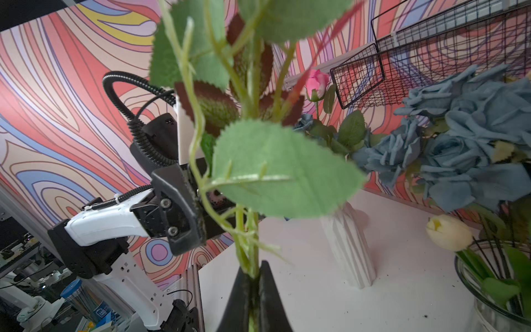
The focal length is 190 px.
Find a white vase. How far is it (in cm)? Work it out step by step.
Position in the image: (345, 236)
Endpoints: (332, 253), (365, 241)
Span in the image = √((365 - 332)² + (253 - 241)²) = 35 px
Real span ≈ 7.9 cm
Distance = focal length × real span / span in the image = 190 × 7.9 / 35 = 42.9 cm
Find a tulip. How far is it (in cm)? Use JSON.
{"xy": [448, 232], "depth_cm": 18.7}
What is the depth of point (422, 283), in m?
0.410
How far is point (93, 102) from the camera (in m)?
0.606
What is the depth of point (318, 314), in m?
0.452
